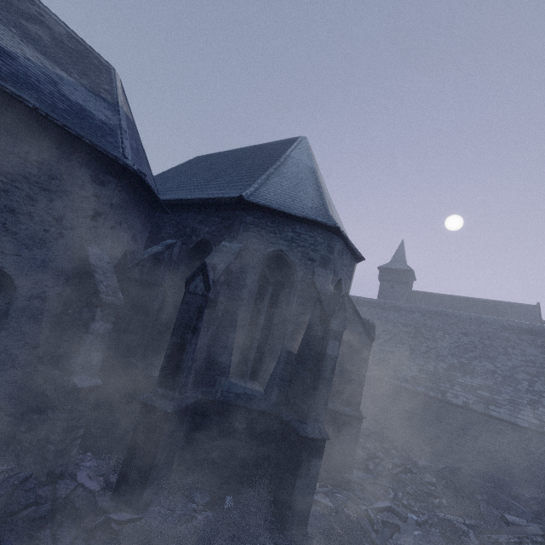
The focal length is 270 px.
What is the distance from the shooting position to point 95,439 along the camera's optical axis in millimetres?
7238

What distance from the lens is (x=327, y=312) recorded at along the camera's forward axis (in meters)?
6.65

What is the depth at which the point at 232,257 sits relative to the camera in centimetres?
691

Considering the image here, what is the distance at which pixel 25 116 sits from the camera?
5.54 m

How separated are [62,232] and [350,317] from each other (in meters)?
8.63

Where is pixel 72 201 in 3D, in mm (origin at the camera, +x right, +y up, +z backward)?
(-4649, 1655, -6344)

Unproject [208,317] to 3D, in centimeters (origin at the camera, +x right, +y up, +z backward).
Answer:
(-149, -104, -633)

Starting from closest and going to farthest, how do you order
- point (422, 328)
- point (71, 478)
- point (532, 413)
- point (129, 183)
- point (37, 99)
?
point (71, 478)
point (37, 99)
point (129, 183)
point (532, 413)
point (422, 328)

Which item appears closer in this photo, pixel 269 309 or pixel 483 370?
pixel 269 309

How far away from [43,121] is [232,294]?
554 cm

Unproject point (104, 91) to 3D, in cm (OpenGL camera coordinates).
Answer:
(-514, 553, -833)

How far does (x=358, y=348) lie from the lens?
30.7ft

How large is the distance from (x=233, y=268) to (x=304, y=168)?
4.99 m

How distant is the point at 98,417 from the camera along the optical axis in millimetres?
7316

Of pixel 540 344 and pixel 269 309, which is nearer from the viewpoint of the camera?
pixel 269 309

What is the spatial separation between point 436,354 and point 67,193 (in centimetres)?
2089

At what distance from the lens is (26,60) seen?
610 cm

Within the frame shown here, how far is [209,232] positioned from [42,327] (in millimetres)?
4646

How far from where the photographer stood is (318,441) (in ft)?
20.0

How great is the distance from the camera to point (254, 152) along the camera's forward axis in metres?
11.7

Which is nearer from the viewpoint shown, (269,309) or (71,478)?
(71,478)

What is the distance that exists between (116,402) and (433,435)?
16.2 metres

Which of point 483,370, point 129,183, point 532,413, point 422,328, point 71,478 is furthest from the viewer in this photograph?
point 422,328
